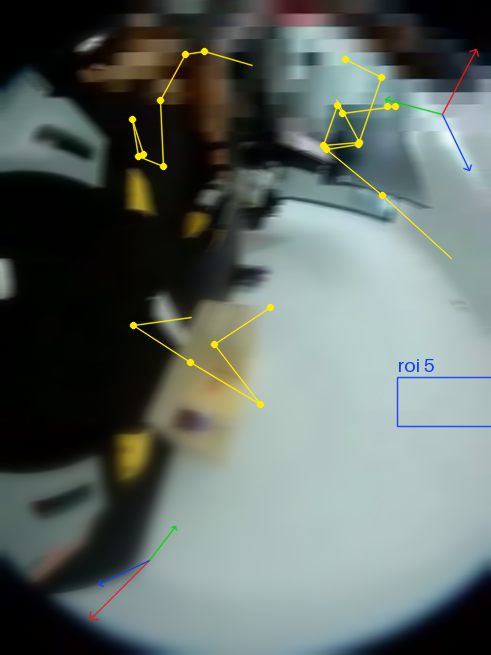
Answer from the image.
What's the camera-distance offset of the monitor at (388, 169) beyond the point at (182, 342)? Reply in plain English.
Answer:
The extra depth of the monitor at (388, 169) over the point at (182, 342) is 4.2 in.
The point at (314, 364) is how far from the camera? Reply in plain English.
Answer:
Judging by eye, the point at (314, 364) is 26.4 in from the camera.
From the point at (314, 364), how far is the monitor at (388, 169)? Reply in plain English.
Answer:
As the crow flies, the point at (314, 364) to the monitor at (388, 169) is 31.3 in.
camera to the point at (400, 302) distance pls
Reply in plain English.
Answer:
In camera coordinates, the point at (400, 302) has a depth of 36.4 in.
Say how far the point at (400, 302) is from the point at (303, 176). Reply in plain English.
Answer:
The actual distance between the point at (400, 302) and the point at (303, 176) is close to 77.6 in.
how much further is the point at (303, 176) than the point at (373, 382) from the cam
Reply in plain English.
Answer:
The depth of the point at (303, 176) minus the depth of the point at (373, 382) comes out to 55.9 in.
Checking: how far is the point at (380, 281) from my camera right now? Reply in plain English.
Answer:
The range from the camera to the point at (380, 281) is 41.2 in.
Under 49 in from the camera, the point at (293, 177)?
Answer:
No.
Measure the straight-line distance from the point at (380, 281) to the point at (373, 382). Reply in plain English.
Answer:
The Euclidean distance from the point at (380, 281) to the point at (373, 382) measures 27.5 in.
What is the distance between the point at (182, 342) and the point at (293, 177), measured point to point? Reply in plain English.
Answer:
distance from the point at (182, 342) to the point at (293, 177) is roughly 99.1 in
